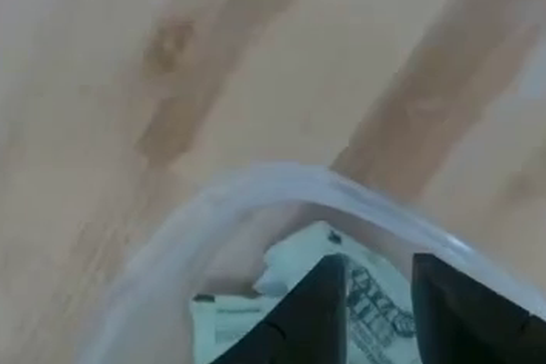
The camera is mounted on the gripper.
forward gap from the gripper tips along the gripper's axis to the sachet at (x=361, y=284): 1.1 inches
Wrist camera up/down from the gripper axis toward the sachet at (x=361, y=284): down
